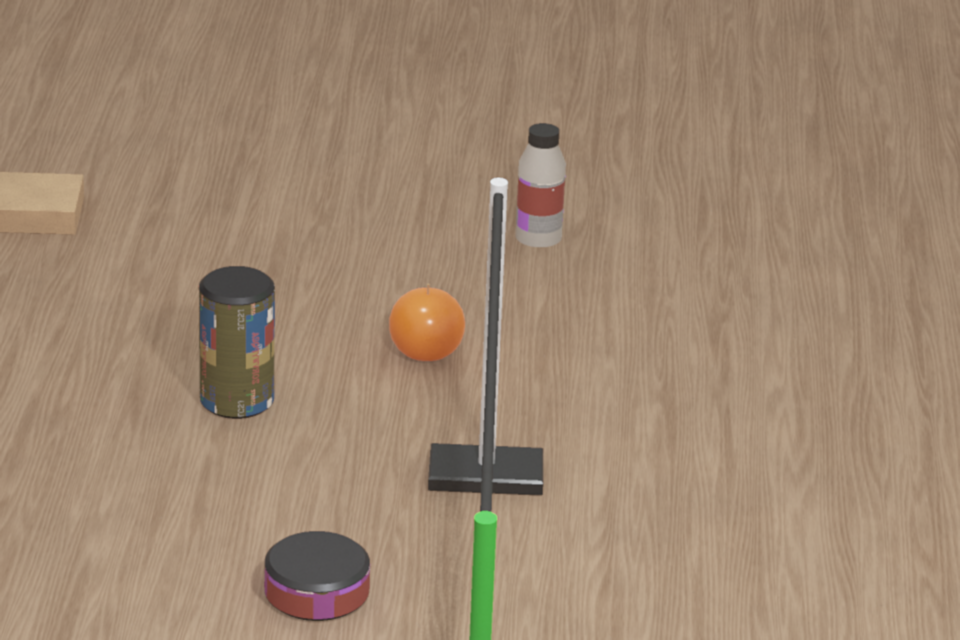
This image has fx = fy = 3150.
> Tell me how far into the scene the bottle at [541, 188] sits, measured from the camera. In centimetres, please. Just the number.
304
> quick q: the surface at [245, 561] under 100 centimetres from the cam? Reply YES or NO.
NO.
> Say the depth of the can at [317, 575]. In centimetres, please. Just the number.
251
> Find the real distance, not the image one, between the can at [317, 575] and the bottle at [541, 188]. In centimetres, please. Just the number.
65
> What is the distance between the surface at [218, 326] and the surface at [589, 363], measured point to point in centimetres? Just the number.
36
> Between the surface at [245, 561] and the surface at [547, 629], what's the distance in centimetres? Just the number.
26
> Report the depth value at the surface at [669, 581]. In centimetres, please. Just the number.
258
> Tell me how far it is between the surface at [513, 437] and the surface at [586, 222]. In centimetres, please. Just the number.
41
